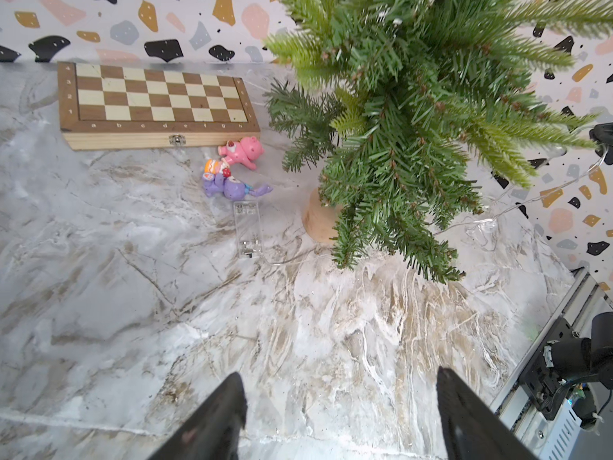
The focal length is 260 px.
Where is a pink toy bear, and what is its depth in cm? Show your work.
Pixel: (239, 152)
Edge pixels: (221, 145), (260, 155)
Apparent size = sqrt((260 - 221)**2 + (155 - 145)**2) = 40 px
Real size ~ 6.0 cm
Depth = focal length * real size / apparent size = 260 * 6.0 / 40 = 39.0 cm
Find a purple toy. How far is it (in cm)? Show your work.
Pixel: (234, 190)
Edge pixels: (203, 183), (266, 193)
Apparent size = sqrt((266 - 203)**2 + (193 - 183)**2) = 64 px
Real size ~ 8.4 cm
Depth = focal length * real size / apparent size = 260 * 8.4 / 64 = 34.1 cm
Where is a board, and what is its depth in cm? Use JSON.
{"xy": [122, 106], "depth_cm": 35.6}
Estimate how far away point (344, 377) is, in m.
0.338
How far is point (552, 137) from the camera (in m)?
0.228
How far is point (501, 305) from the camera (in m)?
0.498
